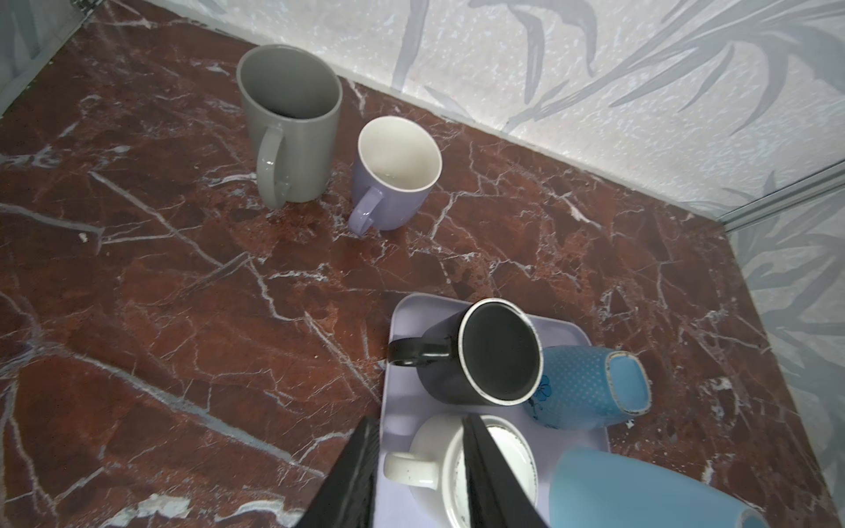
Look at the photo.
do the fingertips undershoot the blue mug at (594, 391) when the gripper goes 7 cm forward? Reply YES or NO. YES
The location of the pale purple mug at (397, 167): how do I move the handle at (265, 169) there, using the camera's left/right, up/down and forward/back? No need to be exact. 9 cm right, 4 cm up, 12 cm forward
Quick one: in the image, is the handle right of the blue mug at (594, 391) or left of it? Left
With respect to the image's vertical axis, is the handle displaced down or up from the blue mug at (594, 391)? Up
